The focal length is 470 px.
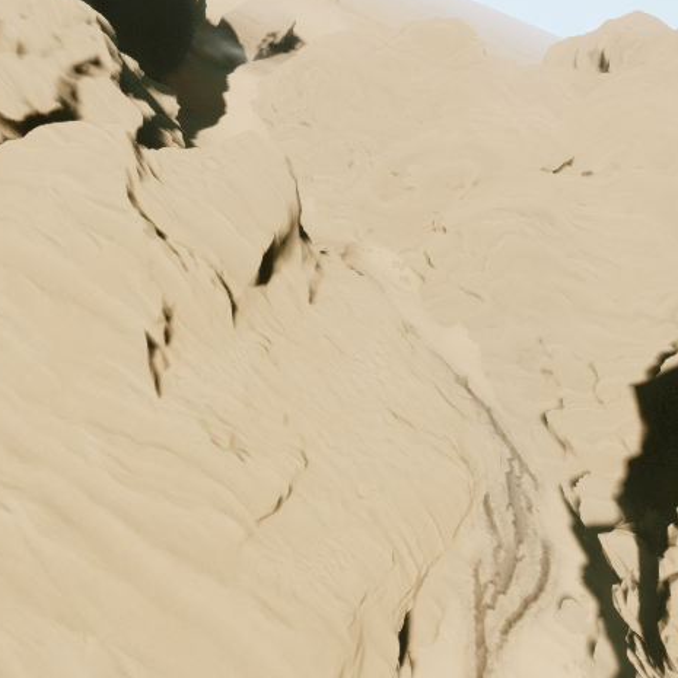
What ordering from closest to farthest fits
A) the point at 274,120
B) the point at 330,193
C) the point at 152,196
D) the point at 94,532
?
the point at 94,532 → the point at 152,196 → the point at 330,193 → the point at 274,120

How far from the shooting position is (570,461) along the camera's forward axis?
2709 centimetres

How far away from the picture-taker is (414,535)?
15.5 m

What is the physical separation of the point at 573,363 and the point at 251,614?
982 inches

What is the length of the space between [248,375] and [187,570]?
673cm

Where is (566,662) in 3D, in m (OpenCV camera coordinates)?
(10.94, 15.58, 21.29)

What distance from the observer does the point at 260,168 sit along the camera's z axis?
22266 millimetres

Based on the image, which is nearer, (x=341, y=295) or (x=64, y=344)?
(x=64, y=344)

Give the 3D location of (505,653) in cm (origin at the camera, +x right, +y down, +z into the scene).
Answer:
(805, 1524, 2152)

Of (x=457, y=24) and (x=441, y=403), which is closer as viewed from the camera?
(x=441, y=403)

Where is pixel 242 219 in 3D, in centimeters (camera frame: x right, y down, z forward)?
(-399, -494, 1993)

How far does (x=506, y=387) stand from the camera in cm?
3126

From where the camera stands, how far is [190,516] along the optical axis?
12.4 metres

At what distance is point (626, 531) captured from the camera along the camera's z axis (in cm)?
2026

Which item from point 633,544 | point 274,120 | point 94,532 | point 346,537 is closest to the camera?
point 94,532

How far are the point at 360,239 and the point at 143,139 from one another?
18.5 meters

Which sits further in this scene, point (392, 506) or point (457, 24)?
point (457, 24)

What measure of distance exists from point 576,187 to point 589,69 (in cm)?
2580

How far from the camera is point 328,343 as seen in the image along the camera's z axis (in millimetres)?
20790

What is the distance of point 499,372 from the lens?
105 ft

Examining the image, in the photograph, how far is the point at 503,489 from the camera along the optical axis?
26360 mm

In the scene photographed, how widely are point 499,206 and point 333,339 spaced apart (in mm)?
19629

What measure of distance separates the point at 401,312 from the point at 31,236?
25.9 meters
